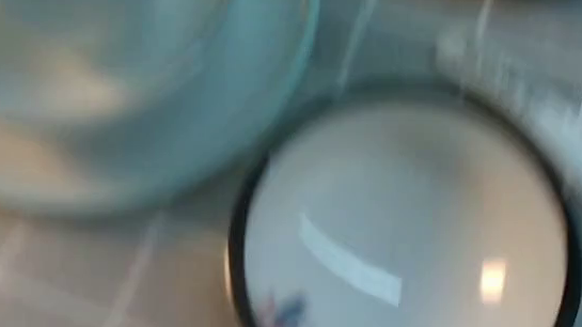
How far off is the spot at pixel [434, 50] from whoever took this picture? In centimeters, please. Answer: 39.6 cm
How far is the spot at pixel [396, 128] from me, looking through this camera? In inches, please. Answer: 13.3 in
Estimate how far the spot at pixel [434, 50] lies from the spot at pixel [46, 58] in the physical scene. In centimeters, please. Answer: 15.3 cm
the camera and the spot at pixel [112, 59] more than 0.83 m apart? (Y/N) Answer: N
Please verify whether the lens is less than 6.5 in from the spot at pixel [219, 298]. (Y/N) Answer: N
